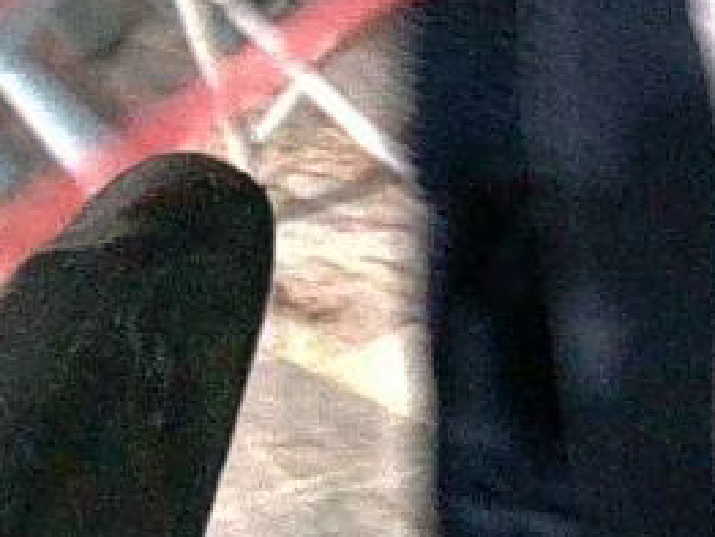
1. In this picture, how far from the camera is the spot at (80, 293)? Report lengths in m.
About 0.08 meters.
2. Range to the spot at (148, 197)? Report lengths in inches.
3 inches, roughly.
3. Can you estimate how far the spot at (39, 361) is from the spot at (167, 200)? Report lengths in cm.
Around 2 centimeters, point to point.
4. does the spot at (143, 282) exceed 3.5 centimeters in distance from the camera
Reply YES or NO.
YES
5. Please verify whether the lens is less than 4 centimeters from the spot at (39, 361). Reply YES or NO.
NO
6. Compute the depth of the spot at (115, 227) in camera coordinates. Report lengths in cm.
8 centimeters or so.
